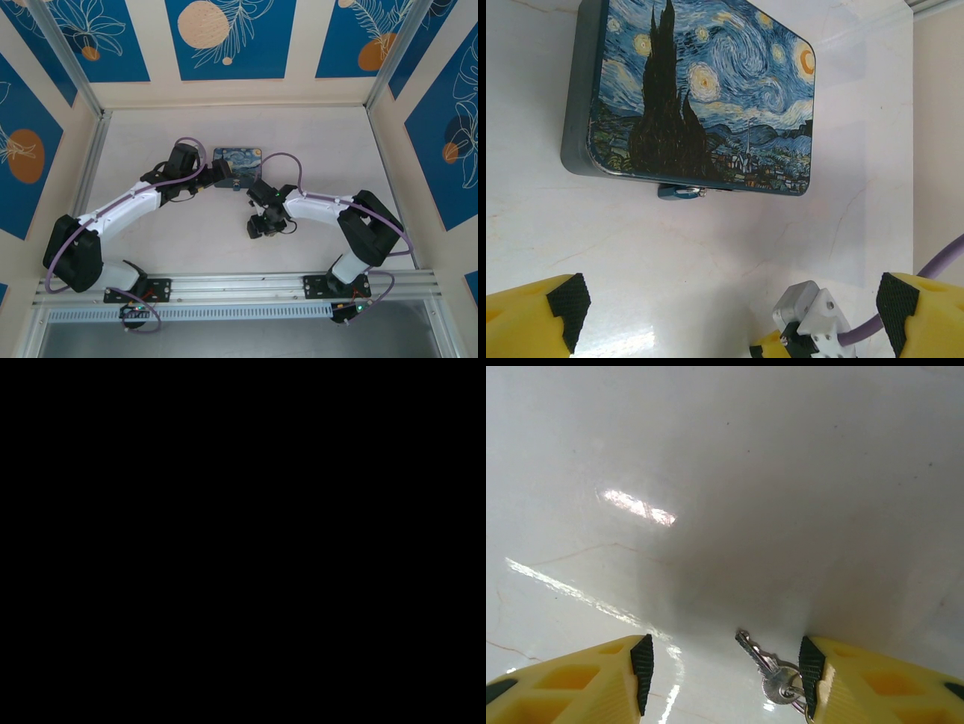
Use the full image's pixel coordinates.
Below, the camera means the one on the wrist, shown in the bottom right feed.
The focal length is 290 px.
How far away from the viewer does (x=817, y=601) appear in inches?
3.37

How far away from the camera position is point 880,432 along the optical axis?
0.213 ft

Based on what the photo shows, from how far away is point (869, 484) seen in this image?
70 mm

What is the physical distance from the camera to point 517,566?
4.28 inches

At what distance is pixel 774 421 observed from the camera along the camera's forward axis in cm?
6.9

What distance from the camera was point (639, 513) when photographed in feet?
0.287

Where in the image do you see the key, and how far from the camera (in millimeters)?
(774, 672), 100 millimeters

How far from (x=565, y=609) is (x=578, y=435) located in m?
0.066

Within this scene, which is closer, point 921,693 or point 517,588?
point 921,693

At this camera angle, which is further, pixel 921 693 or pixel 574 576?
pixel 574 576

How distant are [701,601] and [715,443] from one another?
1.93 inches

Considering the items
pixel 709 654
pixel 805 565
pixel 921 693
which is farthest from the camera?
pixel 709 654

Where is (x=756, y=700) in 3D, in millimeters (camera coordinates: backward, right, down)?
(-107, 12, 57)

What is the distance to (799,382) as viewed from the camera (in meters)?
0.065

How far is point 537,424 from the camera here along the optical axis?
3.30 inches

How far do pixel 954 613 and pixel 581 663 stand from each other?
9.7 centimetres

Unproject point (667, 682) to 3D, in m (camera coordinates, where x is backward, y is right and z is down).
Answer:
(-0.115, -0.022, 0.054)
